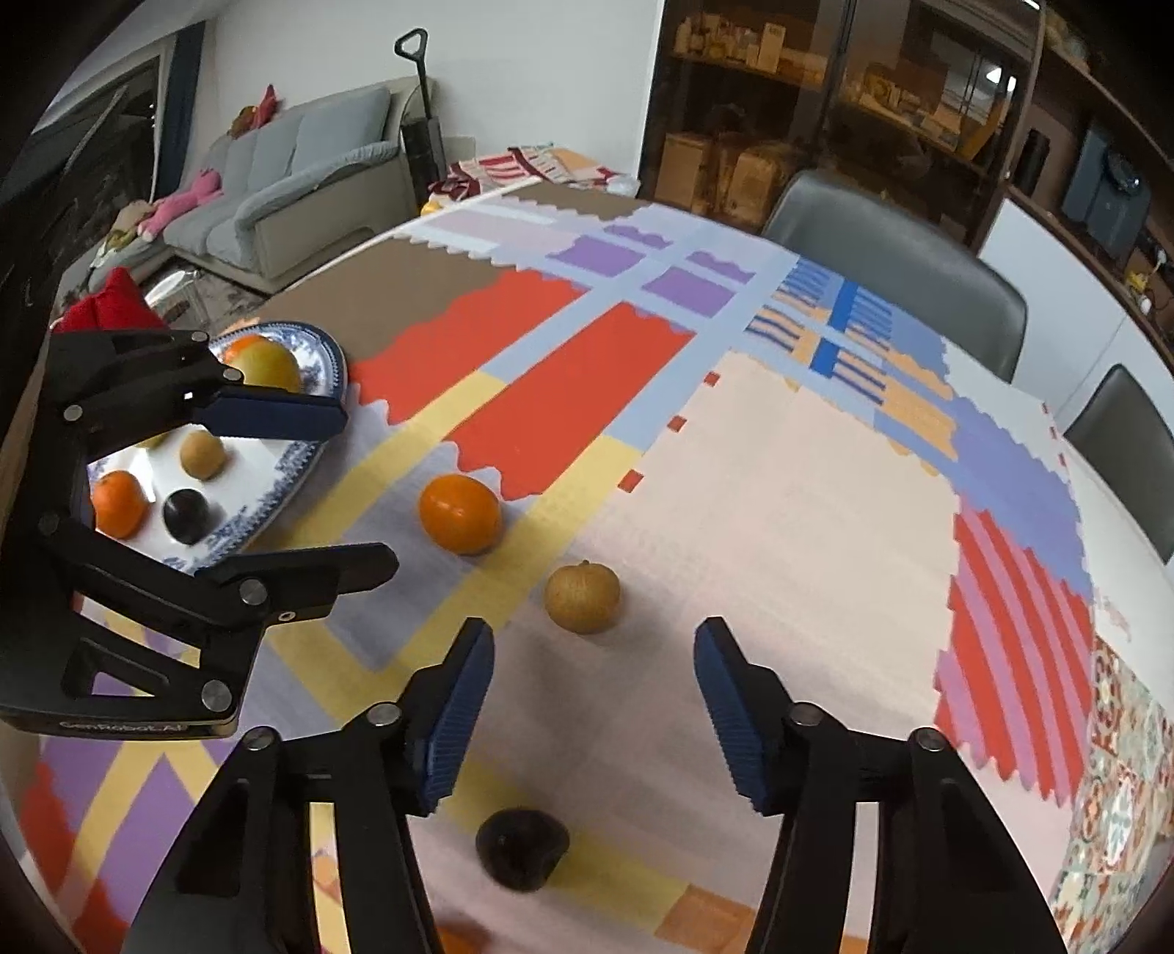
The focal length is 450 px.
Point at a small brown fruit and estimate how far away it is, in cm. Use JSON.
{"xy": [580, 597], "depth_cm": 15.4}
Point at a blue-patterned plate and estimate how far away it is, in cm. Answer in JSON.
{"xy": [263, 475], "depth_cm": 18.6}
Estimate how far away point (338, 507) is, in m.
0.189
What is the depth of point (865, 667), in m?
0.167
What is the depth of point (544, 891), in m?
0.112
